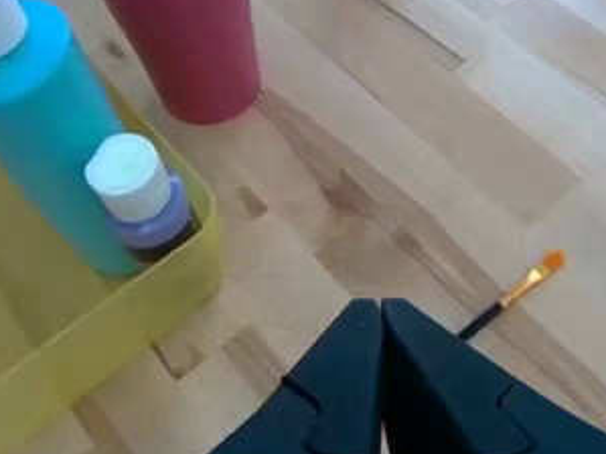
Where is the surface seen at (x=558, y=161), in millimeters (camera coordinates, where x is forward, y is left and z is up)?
(337, -133, 34)

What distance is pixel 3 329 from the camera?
326mm

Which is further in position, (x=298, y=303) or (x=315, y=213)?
(x=315, y=213)

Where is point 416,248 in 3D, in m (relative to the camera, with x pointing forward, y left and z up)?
(0.323, -0.056, -0.010)

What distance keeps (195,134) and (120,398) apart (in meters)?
0.15

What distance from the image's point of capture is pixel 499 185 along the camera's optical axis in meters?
0.34

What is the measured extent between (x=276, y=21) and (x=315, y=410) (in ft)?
1.20

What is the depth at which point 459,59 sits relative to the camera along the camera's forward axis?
0.38m

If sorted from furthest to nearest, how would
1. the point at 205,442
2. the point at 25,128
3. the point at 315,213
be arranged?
the point at 315,213 > the point at 205,442 > the point at 25,128

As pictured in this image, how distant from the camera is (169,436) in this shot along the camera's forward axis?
0.959 ft

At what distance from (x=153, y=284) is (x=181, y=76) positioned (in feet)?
0.39

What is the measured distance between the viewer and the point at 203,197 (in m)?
0.27

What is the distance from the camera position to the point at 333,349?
85 mm

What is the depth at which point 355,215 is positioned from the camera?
13.19 inches

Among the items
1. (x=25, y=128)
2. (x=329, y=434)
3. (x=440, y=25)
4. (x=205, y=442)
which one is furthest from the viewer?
(x=440, y=25)

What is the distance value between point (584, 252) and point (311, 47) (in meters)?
0.19

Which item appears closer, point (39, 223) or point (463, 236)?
point (463, 236)

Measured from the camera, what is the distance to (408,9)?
0.40m

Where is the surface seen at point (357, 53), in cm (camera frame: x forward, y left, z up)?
(38.6, -3.2, 10.2)

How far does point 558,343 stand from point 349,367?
24.2 centimetres

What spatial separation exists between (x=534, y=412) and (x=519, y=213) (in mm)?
272

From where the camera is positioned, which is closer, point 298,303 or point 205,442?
point 205,442

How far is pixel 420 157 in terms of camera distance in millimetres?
348
